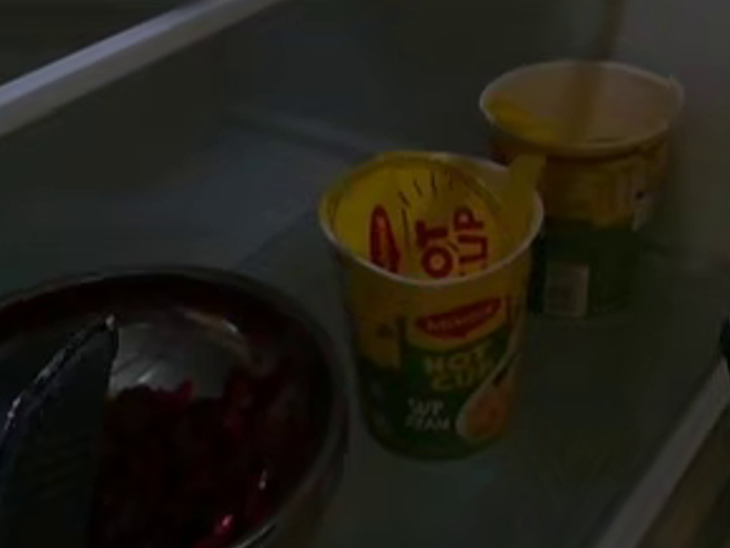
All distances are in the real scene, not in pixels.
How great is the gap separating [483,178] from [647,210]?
10.2 cm

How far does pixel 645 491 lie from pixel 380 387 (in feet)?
0.383

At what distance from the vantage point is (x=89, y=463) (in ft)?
0.318

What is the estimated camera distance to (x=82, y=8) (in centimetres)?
28.5

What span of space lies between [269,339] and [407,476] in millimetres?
85

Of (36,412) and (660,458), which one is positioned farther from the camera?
(660,458)

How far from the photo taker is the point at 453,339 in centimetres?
38.6

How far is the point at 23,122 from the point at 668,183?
377mm

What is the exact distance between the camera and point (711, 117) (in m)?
0.498

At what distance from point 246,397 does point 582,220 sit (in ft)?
0.569

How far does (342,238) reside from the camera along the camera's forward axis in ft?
1.306

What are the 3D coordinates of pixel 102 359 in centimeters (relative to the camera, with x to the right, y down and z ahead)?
(-2.6, 0.9, 10.2)

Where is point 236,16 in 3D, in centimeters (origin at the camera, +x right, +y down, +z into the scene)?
(-3.5, -7.1, 27.6)

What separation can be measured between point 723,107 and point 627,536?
0.710 feet

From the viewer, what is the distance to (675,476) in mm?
426

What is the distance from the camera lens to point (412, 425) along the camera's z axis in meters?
0.419

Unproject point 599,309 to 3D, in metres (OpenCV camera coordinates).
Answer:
(0.116, 0.017, 0.502)

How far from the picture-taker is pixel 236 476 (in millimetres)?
380

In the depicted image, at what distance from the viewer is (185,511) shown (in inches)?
14.55
